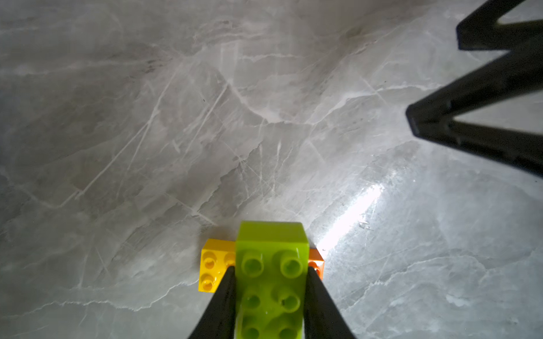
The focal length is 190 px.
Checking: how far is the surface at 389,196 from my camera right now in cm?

About 17.2 cm

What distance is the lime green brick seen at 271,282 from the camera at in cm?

About 8.3 cm

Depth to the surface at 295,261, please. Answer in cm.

About 8.3 cm

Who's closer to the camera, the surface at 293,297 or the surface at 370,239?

The surface at 293,297

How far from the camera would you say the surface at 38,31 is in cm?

About 14.9 cm

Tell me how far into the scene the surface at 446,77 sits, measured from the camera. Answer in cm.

About 16.7 cm

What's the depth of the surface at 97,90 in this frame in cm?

About 15.4 cm

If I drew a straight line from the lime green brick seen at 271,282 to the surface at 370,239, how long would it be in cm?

About 12.8 cm

